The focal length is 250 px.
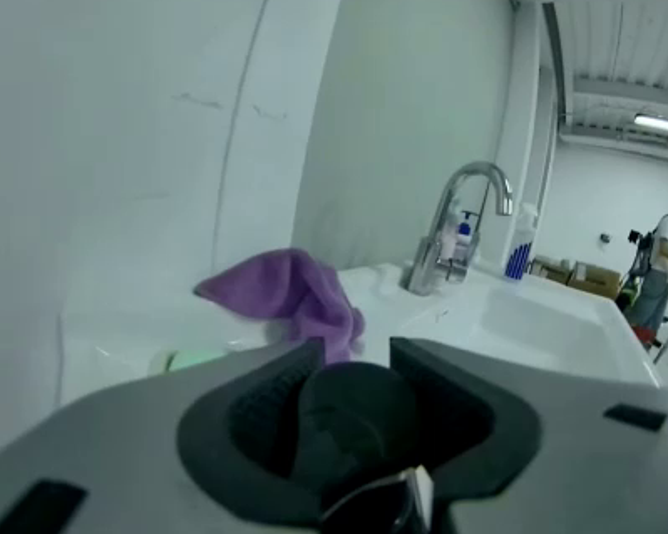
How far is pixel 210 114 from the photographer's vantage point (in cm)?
20.2

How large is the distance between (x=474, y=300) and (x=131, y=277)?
640mm

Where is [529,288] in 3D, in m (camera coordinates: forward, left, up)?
(0.621, -0.566, -0.086)

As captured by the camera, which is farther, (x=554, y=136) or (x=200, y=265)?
(x=554, y=136)

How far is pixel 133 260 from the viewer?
0.209 metres

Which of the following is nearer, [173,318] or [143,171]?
[143,171]

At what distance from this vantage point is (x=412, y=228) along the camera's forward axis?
863 mm

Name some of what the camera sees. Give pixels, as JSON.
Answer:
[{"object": "rounded black mass", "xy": [357, 410]}]

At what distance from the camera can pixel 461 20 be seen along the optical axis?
625 millimetres

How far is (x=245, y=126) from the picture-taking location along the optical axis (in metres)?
0.228

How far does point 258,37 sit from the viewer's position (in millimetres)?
191

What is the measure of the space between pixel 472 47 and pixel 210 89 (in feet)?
3.949

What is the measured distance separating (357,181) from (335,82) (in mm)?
242

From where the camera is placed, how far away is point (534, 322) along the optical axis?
1.768 ft

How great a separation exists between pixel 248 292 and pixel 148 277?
0.332 feet

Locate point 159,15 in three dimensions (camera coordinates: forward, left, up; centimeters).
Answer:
(13.1, 16.3, 20.6)

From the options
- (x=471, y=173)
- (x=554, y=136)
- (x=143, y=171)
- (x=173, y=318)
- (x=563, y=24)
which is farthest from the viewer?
(x=554, y=136)

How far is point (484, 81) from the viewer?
0.909 meters
